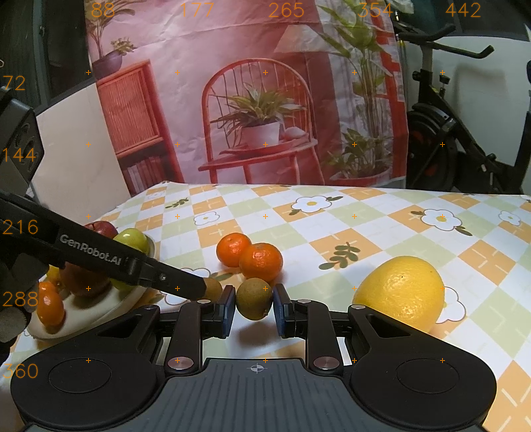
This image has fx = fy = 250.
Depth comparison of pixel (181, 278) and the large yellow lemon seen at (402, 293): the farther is pixel (181, 278).
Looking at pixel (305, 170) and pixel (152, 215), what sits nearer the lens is pixel (152, 215).
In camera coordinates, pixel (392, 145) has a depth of nine hundred sixty-eight millimetres.
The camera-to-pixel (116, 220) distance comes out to four hundred fifty-six millimetres.
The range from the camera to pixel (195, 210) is four hundred nine millimetres.
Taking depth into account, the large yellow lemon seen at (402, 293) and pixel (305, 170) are eight hundred eighty-four millimetres apart.
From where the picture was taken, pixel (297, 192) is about three hundred ninety-two millimetres away.
